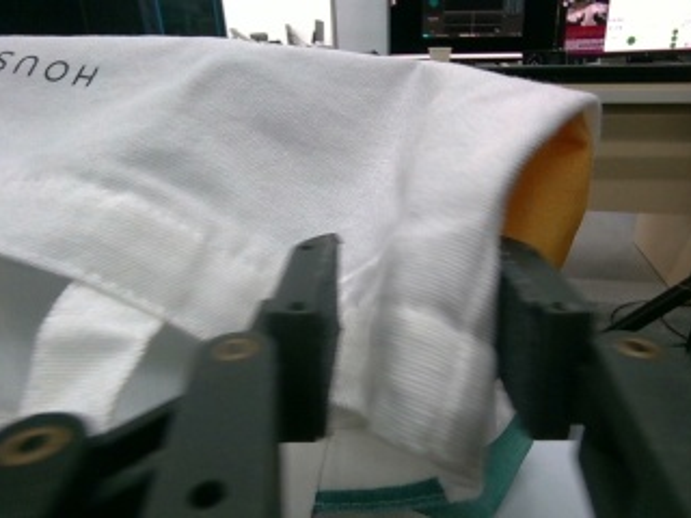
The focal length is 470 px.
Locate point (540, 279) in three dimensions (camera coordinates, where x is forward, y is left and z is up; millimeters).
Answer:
(88, -38, -4)

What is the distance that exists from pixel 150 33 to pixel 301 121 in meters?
1.580

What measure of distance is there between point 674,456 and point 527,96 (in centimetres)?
10.7

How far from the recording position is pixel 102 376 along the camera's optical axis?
0.371 feet

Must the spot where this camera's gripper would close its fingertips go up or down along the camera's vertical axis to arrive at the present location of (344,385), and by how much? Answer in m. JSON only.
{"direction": "down", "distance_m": 0.023}

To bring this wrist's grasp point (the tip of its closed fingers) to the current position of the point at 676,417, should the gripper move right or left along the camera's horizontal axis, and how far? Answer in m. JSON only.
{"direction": "right", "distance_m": 0.023}

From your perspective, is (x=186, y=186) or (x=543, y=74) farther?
(x=543, y=74)

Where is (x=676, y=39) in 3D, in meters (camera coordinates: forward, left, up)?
(1.548, -1.164, 0.772)

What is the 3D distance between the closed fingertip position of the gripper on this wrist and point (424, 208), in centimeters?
1.9

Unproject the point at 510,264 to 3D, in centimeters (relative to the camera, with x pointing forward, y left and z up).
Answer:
(9.7, -3.5, -0.1)

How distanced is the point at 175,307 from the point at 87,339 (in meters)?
0.021

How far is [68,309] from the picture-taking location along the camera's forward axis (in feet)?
0.397

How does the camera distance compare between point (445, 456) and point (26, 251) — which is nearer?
point (445, 456)

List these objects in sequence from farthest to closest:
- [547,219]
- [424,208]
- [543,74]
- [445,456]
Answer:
1. [543,74]
2. [547,219]
3. [424,208]
4. [445,456]

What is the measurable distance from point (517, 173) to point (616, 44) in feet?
6.379

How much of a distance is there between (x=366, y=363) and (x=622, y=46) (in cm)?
197.9

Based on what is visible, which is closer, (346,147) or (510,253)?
(510,253)

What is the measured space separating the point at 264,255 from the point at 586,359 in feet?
0.312

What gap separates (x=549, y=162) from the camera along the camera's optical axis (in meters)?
0.140

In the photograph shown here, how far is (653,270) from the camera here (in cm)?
182.5

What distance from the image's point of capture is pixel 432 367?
93 mm

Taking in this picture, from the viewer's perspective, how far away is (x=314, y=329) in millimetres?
78

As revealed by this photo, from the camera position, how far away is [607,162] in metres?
1.489

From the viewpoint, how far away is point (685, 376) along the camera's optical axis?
0.062 metres

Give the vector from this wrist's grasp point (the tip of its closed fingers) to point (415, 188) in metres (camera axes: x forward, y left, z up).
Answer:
(0.009, 0.000, 0.024)

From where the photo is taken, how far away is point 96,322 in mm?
120

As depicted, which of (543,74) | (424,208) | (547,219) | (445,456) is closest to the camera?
(445,456)
